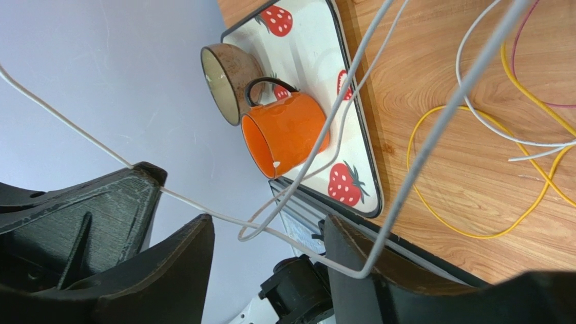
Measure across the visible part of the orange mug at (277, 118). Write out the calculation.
Physical size ≈ 11.1 cm
Edge pixels: (255, 162), (294, 87)
Size in the image = √((294 - 255)² + (162 - 87)²) = 85 px
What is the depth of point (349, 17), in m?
0.299
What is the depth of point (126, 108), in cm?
60.2
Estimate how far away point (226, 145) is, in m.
0.697
